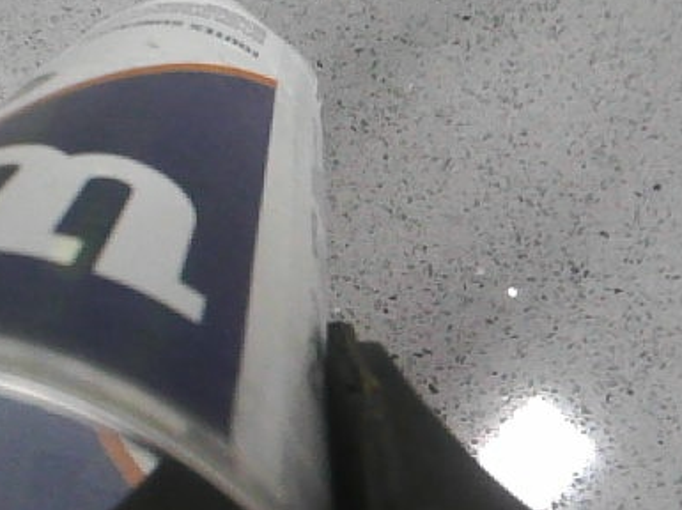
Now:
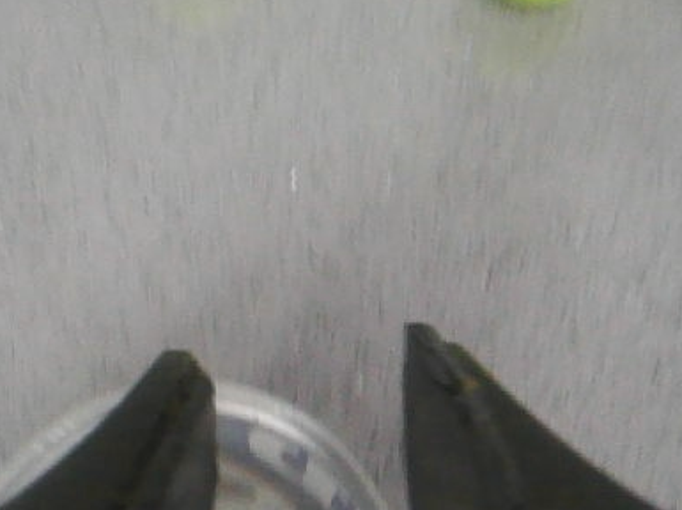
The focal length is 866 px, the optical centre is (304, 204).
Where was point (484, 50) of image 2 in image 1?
out of view
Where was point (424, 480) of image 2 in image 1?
on the gripper
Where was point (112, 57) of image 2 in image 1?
out of view
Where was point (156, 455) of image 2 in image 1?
on the gripper
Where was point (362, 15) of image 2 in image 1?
out of view
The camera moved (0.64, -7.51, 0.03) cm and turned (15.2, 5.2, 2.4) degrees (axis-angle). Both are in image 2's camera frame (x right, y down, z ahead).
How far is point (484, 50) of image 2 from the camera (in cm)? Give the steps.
Match in image 1: out of view, so can't triangulate
Depth ~ 44.2 cm
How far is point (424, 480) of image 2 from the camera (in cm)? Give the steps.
Match in image 1: it moves with the camera, so can't triangulate
Depth ~ 11.5 cm
